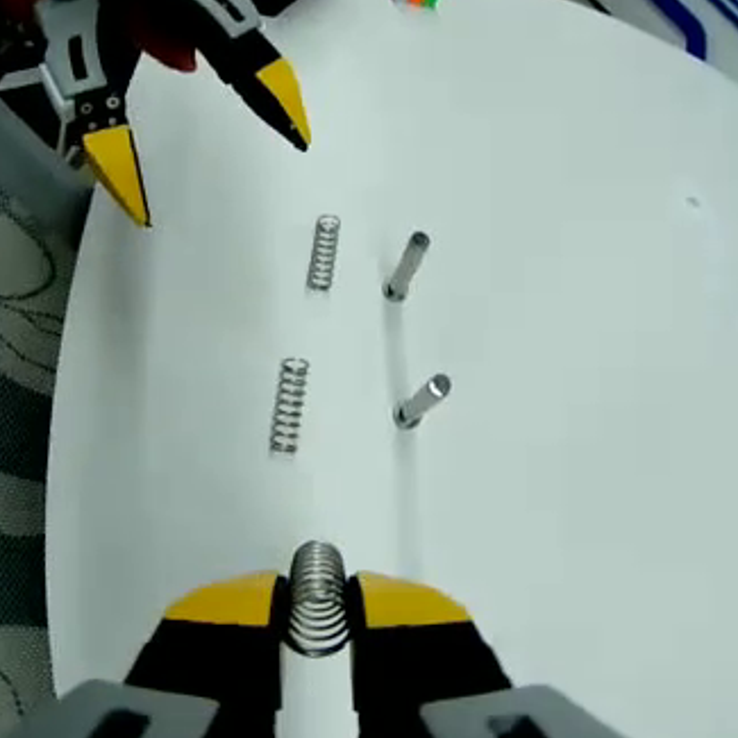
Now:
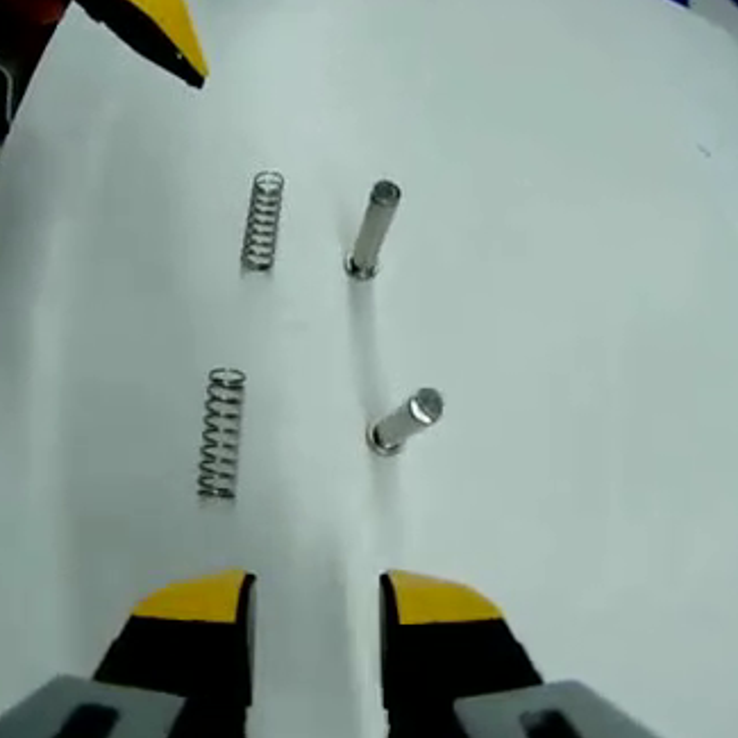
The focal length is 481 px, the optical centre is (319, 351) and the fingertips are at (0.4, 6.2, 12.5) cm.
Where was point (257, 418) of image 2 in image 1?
[315, 399]
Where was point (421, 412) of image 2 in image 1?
[436, 389]
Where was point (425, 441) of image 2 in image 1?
[435, 421]
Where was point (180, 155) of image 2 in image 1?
[263, 191]
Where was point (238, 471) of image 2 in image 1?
[299, 434]
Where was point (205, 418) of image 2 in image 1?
[277, 395]
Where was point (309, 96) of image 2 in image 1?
[361, 149]
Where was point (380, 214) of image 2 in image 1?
[414, 254]
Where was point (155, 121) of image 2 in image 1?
[246, 161]
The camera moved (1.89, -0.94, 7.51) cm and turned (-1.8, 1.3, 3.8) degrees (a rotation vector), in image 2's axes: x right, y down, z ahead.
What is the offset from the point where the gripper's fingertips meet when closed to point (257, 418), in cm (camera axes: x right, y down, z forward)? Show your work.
Same point in image 1: (315, 399)
Lens distortion: small
Corrected for the turn = (315, 399) rotated by (1.8, -1.3, -3.8) degrees = (307, 384)
Disparity in x = 307 − 257 = 50 px
Pixels from centre = 307 − 319 = -12 px
Depth = (focal length × move right − pixels from centre × move ahead) / disparity = (481 × 1.89 − (-12) × 7.51) / 50 = (909.09 − (-90.12)) / 50 = 999.21 / 50 = 20.0 cm
Right of the camera = (x − centre x) × depth / focal length = (257 − 319) × 20.0 / 481 = -2.6 cm
Down from the camera = (y − centre y) × depth / focal length = (418 − 351) × 20.0 / 481 = 2.8 cm
From the fingertips = (right, down, depth) − fingertips = (-2.6, 2.8, 20.0) − (0.4, 6.2, 12.5) = (-3.0, -3.4, 7.5) cm
Would the fingertips close on that exact spot? no
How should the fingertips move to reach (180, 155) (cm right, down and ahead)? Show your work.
Same point in image 1: (263, 191)
Lens distortion: too large to triangulate
Estimated depth ≈ 24.3 cm
Right of the camera ≈ -7.7 cm
Down from the camera ≈ -10.9 cm
From the fingertips = (right, down, depth) − fingertips = (-7.7, -10.9, 24.3) − (0.4, 6.2, 12.5) = (-8.1, -17.1, 11.8) cm
Would the fingertips close on that exact spot? no
